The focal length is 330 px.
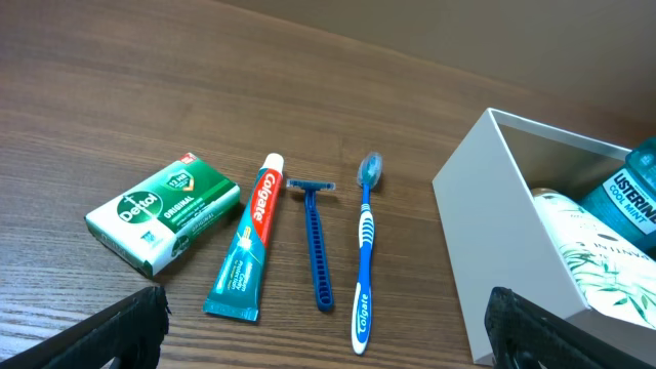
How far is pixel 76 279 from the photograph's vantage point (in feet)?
0.675

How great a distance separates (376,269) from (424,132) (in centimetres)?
23.1

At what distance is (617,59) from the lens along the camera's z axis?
0.617 metres

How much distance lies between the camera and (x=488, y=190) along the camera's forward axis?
266 mm

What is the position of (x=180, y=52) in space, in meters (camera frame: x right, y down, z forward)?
(-0.182, -0.163, 0.406)

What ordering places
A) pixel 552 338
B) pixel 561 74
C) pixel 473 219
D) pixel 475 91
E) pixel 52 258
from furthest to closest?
1. pixel 561 74
2. pixel 475 91
3. pixel 473 219
4. pixel 52 258
5. pixel 552 338

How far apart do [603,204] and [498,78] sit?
400 mm

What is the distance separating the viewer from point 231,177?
11.64 inches

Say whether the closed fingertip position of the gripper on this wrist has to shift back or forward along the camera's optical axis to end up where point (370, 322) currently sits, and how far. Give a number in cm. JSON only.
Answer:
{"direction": "forward", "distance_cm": 13.8}

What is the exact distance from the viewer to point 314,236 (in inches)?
10.46

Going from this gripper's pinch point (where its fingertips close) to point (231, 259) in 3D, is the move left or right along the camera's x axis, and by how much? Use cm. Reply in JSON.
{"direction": "left", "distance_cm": 6.7}

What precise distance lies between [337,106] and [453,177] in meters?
0.175

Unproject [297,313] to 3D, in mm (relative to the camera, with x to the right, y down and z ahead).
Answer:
(-22, 89, 231)

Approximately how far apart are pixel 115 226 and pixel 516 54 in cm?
68.1

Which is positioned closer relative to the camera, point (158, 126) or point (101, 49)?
point (158, 126)

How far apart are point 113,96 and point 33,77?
0.230ft

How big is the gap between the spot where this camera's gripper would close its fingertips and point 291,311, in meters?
0.148

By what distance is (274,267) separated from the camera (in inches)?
9.82

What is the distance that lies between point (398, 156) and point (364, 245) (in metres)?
0.152

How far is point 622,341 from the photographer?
6.88 inches

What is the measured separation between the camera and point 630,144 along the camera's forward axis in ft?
2.011

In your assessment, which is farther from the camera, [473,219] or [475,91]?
[475,91]

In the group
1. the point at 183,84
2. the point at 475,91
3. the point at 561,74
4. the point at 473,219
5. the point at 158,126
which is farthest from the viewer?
the point at 561,74

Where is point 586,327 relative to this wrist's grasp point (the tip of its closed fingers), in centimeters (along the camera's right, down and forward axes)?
(13.8, 4.2, 8.0)

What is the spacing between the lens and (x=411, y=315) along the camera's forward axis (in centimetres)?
25.5

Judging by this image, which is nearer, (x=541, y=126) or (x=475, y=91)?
(x=541, y=126)

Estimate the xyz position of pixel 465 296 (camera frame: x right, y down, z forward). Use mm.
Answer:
(112, 91, 271)
